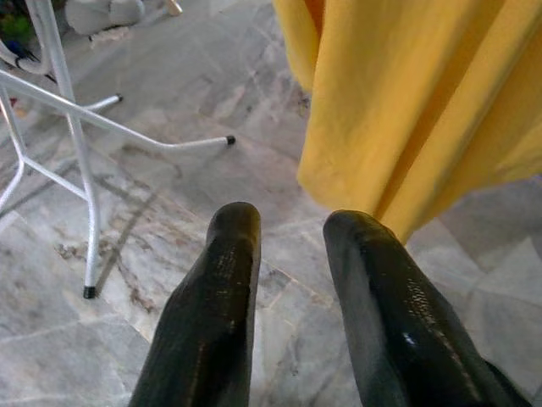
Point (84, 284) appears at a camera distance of 873 mm.
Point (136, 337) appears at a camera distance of 785 mm.
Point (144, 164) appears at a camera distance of 1086 mm.
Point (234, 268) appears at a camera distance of 67 mm.
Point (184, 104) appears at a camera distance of 1226 mm.
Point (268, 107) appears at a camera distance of 1154 mm.
